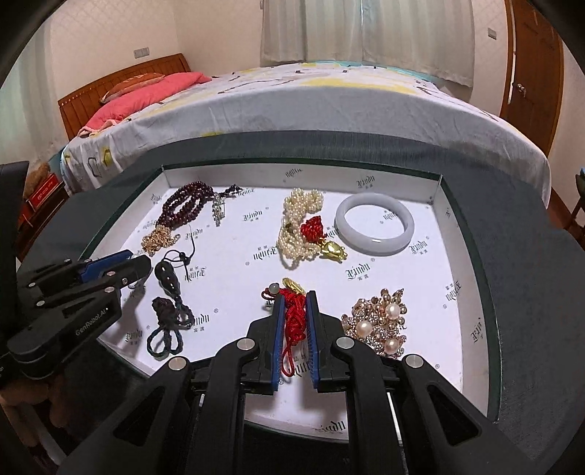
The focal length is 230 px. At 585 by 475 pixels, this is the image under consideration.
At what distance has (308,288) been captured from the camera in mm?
149

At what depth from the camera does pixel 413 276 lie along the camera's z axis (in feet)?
0.477

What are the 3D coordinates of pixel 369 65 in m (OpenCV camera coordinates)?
(0.530, -1.293, 1.165)

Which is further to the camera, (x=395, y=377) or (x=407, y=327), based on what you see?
(x=407, y=327)

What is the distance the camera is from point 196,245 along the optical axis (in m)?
0.184

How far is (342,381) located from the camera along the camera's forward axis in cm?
6.4

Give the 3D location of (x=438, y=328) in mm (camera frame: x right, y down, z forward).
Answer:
(93, 54, 117)

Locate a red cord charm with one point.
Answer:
[293, 314]

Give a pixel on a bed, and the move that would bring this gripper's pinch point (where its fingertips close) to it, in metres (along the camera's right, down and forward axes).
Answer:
[329,99], offset (0.062, -0.308, 0.222)

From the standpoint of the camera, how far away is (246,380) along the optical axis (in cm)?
6.3

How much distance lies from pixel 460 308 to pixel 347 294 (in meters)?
0.084

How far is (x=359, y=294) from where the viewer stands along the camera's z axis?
0.142 m

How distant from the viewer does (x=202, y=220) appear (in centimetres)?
20.6

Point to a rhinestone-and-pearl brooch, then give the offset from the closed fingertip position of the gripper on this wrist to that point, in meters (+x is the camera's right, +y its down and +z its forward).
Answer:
[380,325], offset (0.045, 0.007, -0.018)

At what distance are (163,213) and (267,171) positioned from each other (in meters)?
0.120

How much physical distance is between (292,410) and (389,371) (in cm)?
6.3

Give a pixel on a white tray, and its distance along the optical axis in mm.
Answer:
(471, 263), 118 mm

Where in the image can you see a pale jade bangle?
[374,228]

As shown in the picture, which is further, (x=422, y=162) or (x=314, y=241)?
(x=422, y=162)

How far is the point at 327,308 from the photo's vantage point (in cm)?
13.7

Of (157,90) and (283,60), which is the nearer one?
(157,90)

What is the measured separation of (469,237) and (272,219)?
0.532 ft
